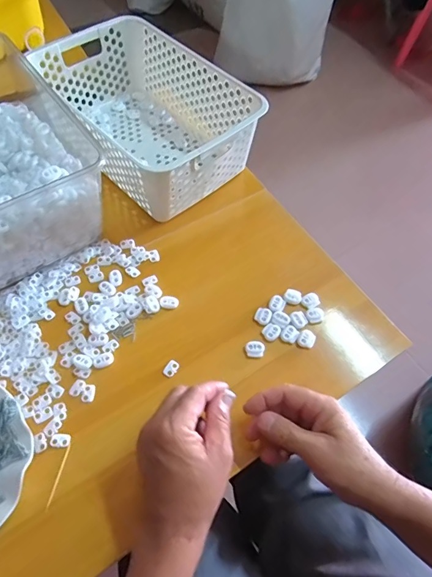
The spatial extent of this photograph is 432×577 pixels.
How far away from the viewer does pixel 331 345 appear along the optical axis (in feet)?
1.842

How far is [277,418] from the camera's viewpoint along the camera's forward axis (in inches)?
14.80

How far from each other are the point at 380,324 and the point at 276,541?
0.969 feet

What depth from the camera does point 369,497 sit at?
0.336 m

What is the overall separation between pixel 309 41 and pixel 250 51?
21.6 centimetres

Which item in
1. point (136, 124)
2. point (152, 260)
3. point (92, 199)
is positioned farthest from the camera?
point (136, 124)

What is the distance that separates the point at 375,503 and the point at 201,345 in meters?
0.238

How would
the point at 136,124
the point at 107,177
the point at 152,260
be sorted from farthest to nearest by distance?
1. the point at 136,124
2. the point at 107,177
3. the point at 152,260

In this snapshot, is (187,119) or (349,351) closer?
(349,351)

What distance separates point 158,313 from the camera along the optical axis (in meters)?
0.483

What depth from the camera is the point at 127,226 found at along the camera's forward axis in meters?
0.555

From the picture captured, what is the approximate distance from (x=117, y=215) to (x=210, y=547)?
432 mm

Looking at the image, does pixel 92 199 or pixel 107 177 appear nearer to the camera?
pixel 92 199

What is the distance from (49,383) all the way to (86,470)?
0.100 meters

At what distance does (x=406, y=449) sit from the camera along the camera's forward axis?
2.427ft

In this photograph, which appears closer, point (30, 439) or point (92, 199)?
point (30, 439)

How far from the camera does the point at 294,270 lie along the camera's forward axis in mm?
548

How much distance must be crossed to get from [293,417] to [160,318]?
0.191 meters

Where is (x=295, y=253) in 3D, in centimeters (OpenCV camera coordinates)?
(11.0, -4.9, 55.1)

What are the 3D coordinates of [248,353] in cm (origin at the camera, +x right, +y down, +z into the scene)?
(3.7, 7.6, 46.0)

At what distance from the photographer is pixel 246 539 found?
478 millimetres

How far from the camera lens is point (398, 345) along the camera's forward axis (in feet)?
1.685

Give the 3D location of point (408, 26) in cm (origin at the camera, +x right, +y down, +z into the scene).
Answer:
(78.0, -106.3, 160.5)
